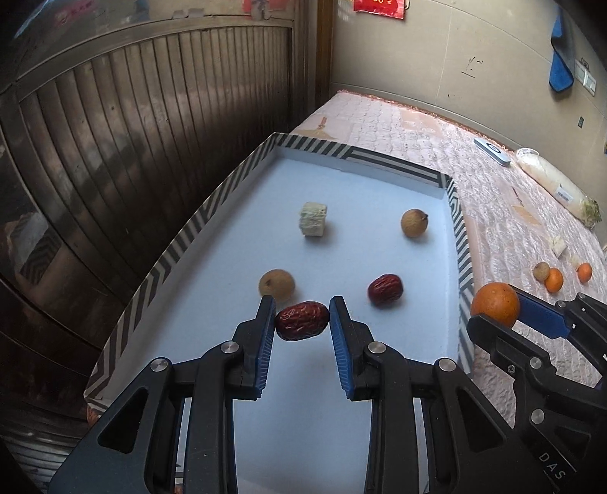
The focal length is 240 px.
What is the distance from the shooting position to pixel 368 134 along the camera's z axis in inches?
13.92

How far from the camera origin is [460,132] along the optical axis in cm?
43.1

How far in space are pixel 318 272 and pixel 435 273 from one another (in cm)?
10.5

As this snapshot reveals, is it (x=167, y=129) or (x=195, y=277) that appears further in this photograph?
(x=167, y=129)

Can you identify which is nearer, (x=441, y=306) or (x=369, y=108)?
(x=441, y=306)

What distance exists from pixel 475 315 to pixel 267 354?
10.6 centimetres

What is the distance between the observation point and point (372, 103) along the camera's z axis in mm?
490

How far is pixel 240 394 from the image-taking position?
0.065 meters

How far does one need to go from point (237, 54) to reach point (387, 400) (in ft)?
1.538

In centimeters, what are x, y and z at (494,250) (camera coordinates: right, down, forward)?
(22.0, 0.3, 20.7)

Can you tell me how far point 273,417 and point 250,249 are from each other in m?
0.133

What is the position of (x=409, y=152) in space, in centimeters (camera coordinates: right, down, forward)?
(16.9, -15.0, 32.7)

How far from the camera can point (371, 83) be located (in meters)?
0.631

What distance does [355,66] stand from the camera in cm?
60.4

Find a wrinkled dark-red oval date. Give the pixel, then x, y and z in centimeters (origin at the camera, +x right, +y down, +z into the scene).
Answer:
(302, 320), at (-0.1, 3.4, 10.7)

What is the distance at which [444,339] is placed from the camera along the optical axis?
148 millimetres

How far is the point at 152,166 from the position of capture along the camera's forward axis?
24.1cm

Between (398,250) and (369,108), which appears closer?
(398,250)

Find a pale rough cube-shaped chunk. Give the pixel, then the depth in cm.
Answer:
[313, 218], 18.7 cm
